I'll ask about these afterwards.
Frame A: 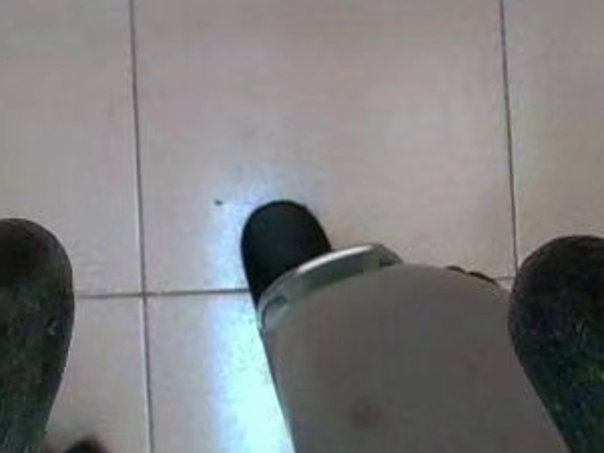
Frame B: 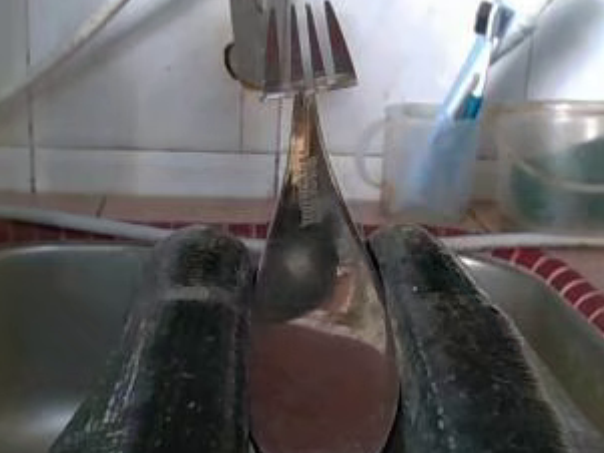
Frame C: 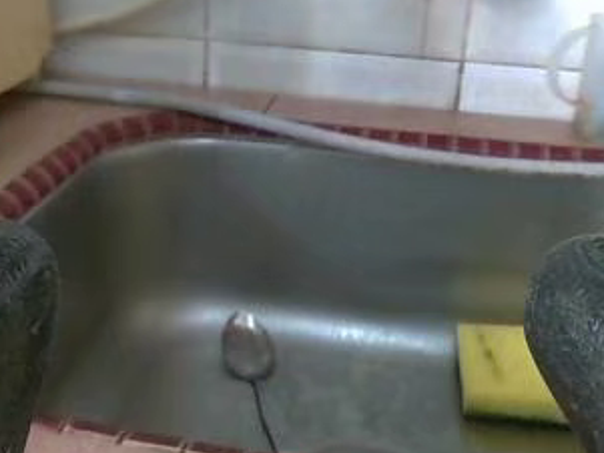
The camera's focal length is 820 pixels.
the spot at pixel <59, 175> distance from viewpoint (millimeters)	464
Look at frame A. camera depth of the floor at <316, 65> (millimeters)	621
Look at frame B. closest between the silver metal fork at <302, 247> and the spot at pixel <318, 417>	spot at pixel <318, 417>
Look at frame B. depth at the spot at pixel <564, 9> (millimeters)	629
